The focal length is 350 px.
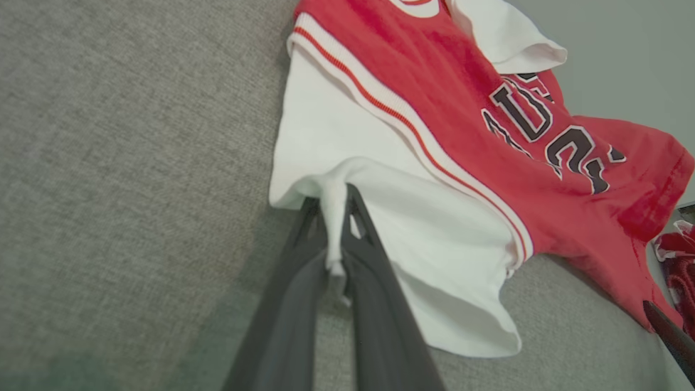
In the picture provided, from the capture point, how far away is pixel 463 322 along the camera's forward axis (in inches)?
5.91

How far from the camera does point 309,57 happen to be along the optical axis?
13.3 cm

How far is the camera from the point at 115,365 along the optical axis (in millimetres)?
81

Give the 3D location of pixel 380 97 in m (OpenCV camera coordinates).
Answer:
(0.015, -0.045, 0.158)

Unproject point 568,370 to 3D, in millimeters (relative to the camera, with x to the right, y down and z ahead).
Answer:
(125, 99, 205)

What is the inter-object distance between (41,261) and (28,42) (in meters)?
0.060

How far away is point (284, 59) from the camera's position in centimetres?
13.9

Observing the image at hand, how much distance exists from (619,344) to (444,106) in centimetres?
23.0

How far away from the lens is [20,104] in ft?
0.260

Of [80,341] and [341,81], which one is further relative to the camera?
[341,81]

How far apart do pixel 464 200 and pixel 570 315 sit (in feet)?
0.435

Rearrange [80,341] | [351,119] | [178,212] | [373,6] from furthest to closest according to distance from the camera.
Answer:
[373,6] → [351,119] → [178,212] → [80,341]

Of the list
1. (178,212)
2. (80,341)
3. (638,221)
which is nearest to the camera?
(80,341)

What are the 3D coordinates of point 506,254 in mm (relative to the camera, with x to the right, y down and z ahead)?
(78, 29, 176)

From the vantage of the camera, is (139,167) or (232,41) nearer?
(139,167)

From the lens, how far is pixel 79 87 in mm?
89

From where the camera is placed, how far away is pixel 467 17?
0.244m

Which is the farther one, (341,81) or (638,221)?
(638,221)

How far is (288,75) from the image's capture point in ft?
0.428

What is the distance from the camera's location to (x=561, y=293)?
0.226 metres

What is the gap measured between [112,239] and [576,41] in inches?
31.63

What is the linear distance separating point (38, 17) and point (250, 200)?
0.080 metres

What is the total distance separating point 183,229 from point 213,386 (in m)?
0.044
